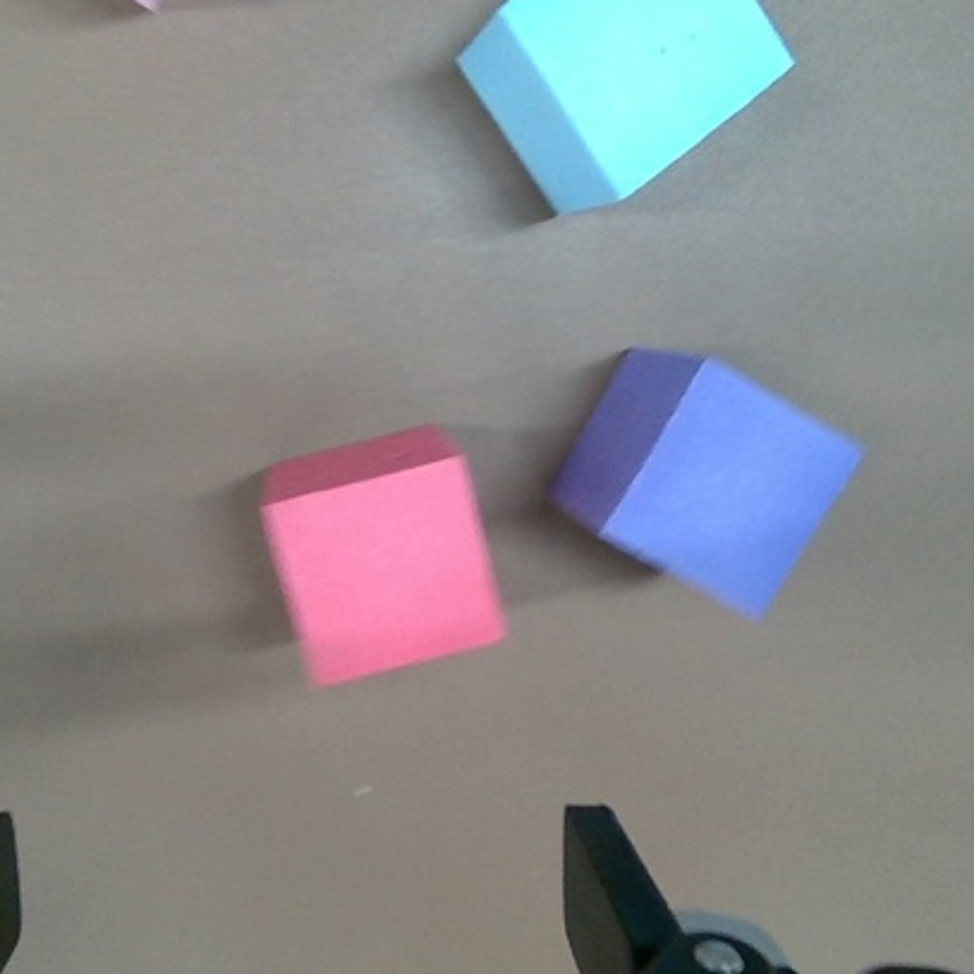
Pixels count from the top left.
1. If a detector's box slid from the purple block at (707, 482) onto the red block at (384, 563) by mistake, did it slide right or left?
left
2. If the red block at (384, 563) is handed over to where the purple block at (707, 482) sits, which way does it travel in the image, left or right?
right
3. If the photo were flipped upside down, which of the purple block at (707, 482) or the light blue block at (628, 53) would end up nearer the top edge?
the purple block
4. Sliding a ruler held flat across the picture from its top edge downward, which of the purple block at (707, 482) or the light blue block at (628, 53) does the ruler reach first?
the light blue block
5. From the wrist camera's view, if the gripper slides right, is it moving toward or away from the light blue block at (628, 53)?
toward
